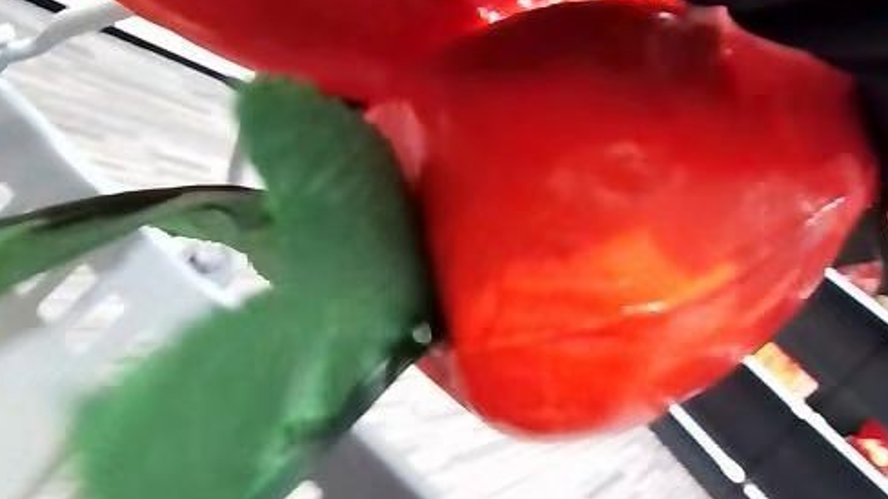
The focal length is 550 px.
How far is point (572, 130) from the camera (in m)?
0.068
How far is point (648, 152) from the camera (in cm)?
6.8
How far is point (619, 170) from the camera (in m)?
0.068
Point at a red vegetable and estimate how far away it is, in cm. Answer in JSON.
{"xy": [645, 181], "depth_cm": 6.8}
